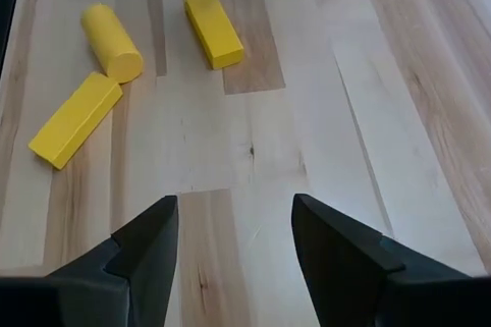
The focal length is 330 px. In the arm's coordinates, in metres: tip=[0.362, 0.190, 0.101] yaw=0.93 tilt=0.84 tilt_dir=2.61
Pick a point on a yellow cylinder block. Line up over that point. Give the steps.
Yellow cylinder block: at (112, 45)
Going straight down, the gripper lands at: (240, 263)
Offset right in the image ≈ -0.086 m
Offset up in the image ≈ 0.150 m
Image right, in the arm's axes = (cos(yaw), sin(yaw)) = (cos(0.93), sin(0.93)) = (0.598, 0.802)
Image up, in the arm's axes = (-sin(yaw), cos(yaw)) = (-0.802, 0.598)
Move = offset right × image right + offset up × image up = -0.086 × (0.598, 0.802) + 0.150 × (-0.802, 0.598) = (-0.172, 0.021) m
Target = tip + move = (0.362, 0.190) + (-0.172, 0.021) = (0.190, 0.211) m
Distance to move = √((-0.172)² + 0.021²) = 0.173 m
Already lined up (within 0.02 m)? 0.173 ≥ 0.02, so no
